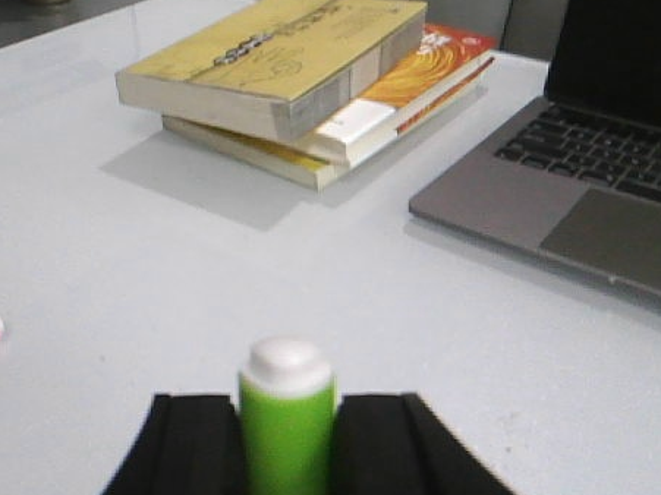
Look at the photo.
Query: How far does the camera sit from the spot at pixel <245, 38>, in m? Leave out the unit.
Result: 0.541
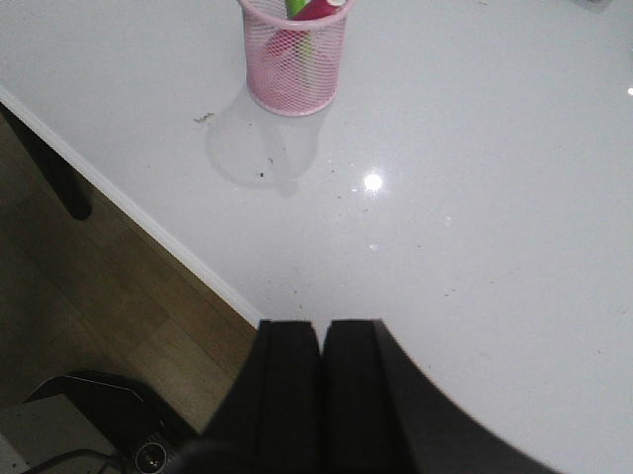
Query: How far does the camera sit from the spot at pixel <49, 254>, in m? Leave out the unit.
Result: 1.195
